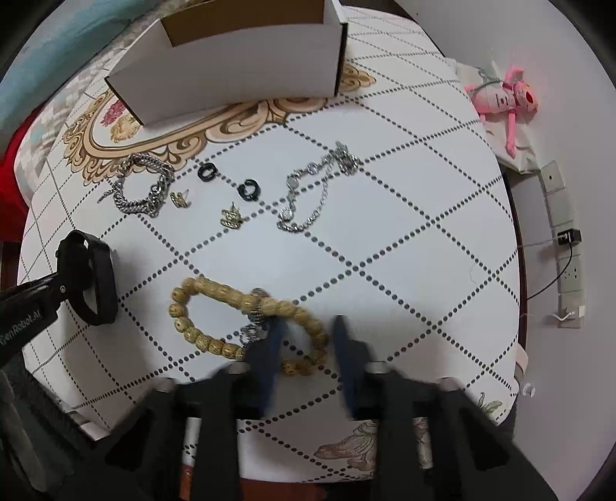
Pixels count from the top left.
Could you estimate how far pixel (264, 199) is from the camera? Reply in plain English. 13.9 cm from the camera.
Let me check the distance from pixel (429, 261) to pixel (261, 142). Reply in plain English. Roughly 13.5 cm in a straight line.
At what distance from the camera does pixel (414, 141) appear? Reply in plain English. It's 14.8 cm away.
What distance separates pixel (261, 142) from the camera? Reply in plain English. Pixel (261, 142) sits about 14.6 cm away.
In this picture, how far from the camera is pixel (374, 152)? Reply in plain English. Roughly 14.5 cm from the viewpoint.
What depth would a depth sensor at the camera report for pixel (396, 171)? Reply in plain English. I'd estimate 14.3 cm.
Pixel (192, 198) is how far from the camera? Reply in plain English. I'd say 14.0 cm.
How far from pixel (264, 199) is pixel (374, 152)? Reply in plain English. Close to 8.1 cm.
